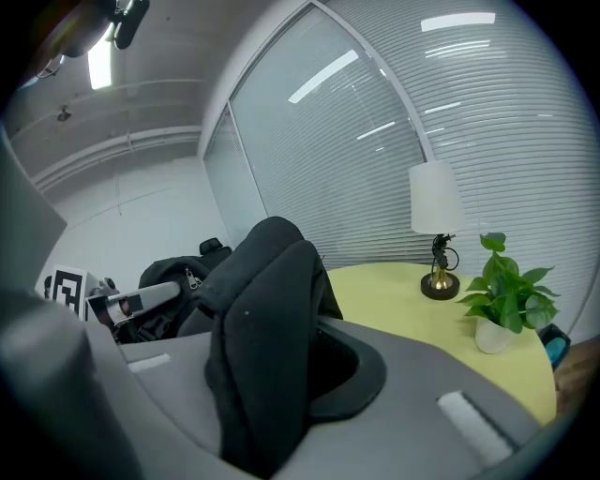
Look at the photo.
Question: How far into the scene is the spot at (196, 127), counting from the camera?
Options: 238 centimeters | 389 centimeters | 637 centimeters | 145 centimeters
Answer: 145 centimeters

Question: Compare the depth of the spot at (390, 181) and the spot at (199, 217). Which is farther?
Options: the spot at (199, 217) | the spot at (390, 181)
Answer: the spot at (199, 217)

Question: Answer this for the image: the spot at (234, 149) closer to the camera than the spot at (312, 220)?
Options: No | Yes
Answer: No

Question: In this image, which is closer: the spot at (353, 171) or the spot at (263, 117)?
Options: the spot at (263, 117) | the spot at (353, 171)
Answer: the spot at (353, 171)

